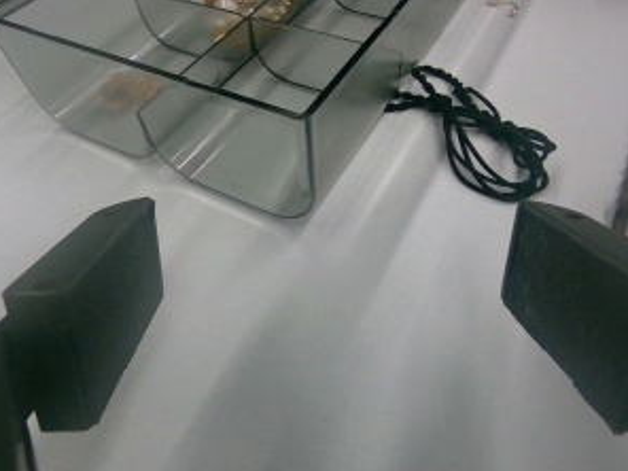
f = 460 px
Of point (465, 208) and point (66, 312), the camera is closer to point (66, 312).
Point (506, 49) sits 7.6 inches from the camera.
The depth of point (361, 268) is 5.2 inches.
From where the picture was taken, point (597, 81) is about 7.0 inches away.
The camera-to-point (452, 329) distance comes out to 4.7 inches.
